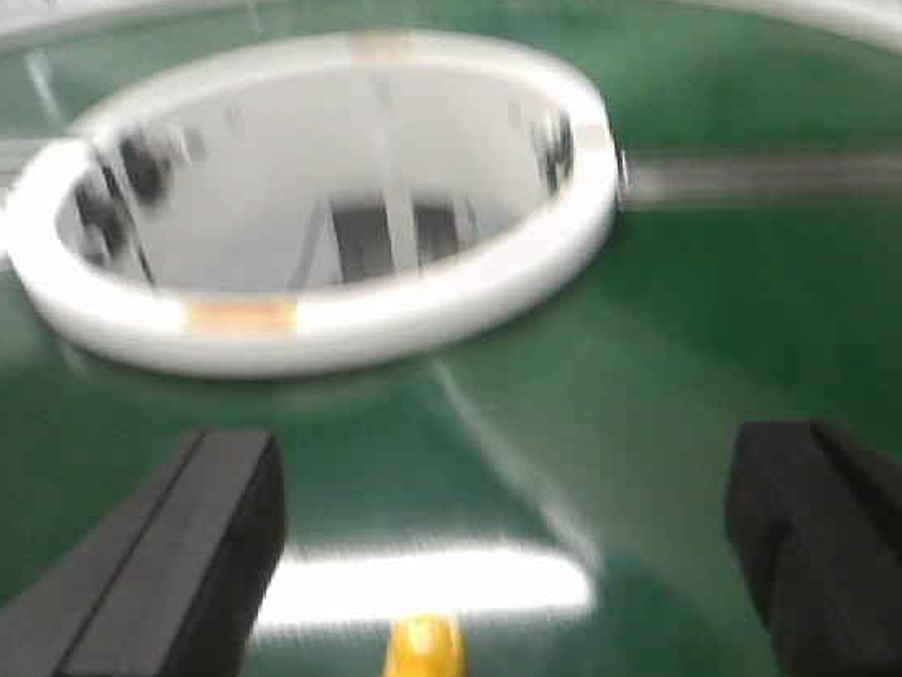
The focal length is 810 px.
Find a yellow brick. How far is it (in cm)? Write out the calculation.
Pixel: (423, 656)
Opposite edges: (386, 649), (464, 649)
Span in pixels = 464 - 386 = 78 px
Actual span ~ 3.6 cm
Depth = focal length * actual span / span in pixels = 810 * 3.6 / 78 = 37.4 cm
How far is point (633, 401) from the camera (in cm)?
56.7
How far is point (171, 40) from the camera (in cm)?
131.9
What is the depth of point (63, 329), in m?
0.646
